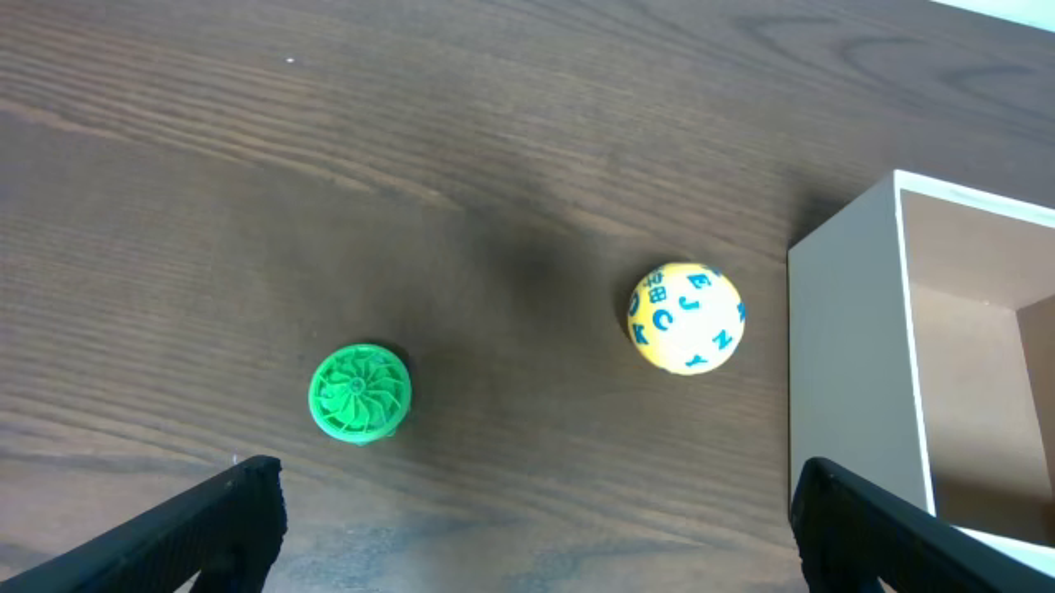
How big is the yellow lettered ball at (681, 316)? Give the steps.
Actual span ≈ 6.2 cm
Edges: (633, 292), (737, 344)
Span in pixels = √((737 - 633)² + (344 - 292)²) = 116 px
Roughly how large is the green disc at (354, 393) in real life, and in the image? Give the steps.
Actual span ≈ 5.2 cm
Edges: (309, 393), (411, 393)
Span in pixels = 411 - 309 = 102 px
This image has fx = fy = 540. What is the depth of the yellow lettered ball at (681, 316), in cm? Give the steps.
Depth = focal length × actual span / span in pixels = 540 × 6.2 / 116 = 28.9 cm
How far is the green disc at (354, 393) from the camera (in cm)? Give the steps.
Depth = focal length × actual span / span in pixels = 540 × 5.2 / 102 = 27.5 cm
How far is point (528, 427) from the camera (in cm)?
31.0
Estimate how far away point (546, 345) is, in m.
0.330
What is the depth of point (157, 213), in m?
0.322
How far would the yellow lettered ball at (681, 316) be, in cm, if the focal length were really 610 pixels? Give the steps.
Depth = focal length × actual span / span in pixels = 610 × 6.2 / 116 = 32.6 cm
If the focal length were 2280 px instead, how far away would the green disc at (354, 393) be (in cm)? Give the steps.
Depth = focal length × actual span / span in pixels = 2280 × 5.2 / 102 = 116.2 cm
